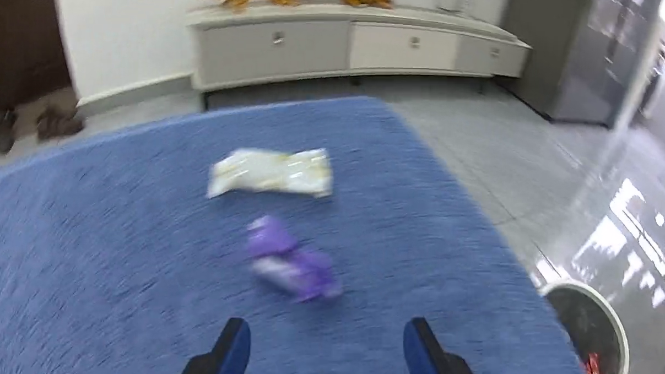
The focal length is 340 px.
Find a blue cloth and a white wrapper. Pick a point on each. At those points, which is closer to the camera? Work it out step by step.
Blue cloth: at (88, 266), depth ≈ 21.4 cm
White wrapper: at (250, 169), depth ≈ 26.6 cm
Comparison: 21.4 < 26.6
Closer: blue cloth
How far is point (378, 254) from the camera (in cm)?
24.9
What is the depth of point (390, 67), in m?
1.39
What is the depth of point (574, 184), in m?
1.21
